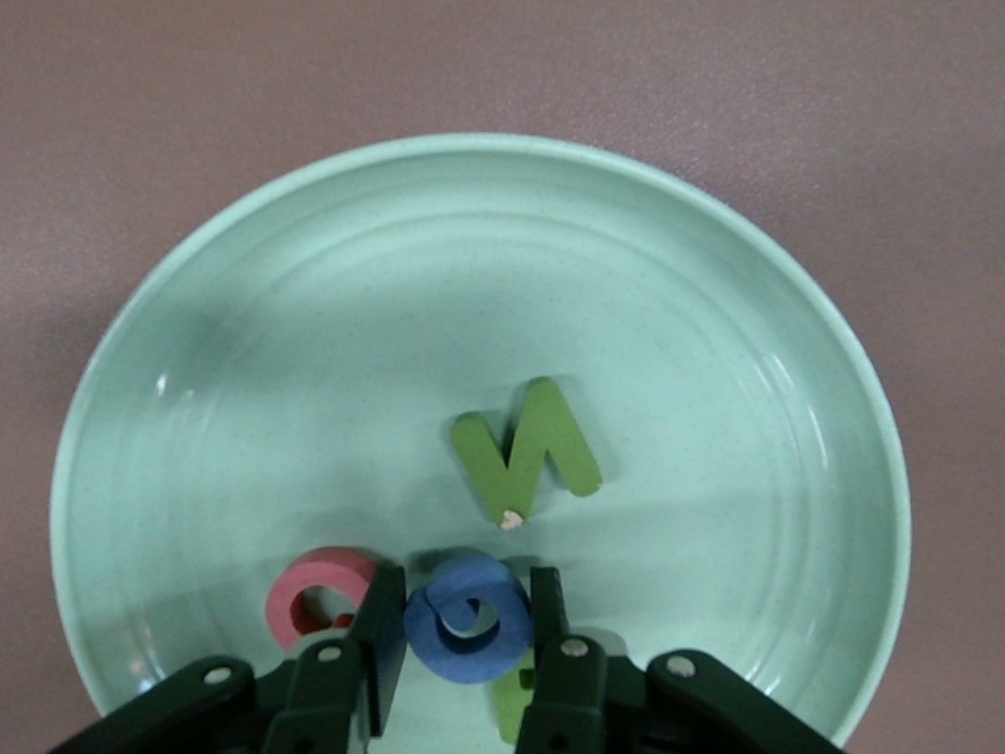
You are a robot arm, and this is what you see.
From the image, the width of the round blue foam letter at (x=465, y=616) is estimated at 3.2 centimetres.
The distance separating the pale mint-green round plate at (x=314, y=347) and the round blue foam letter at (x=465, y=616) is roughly 7.6 centimetres.
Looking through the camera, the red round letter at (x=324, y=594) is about 16.3 centimetres away.
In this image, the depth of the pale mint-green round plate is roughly 15.0 centimetres.
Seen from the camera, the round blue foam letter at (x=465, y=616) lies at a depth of 14.9 centimetres.
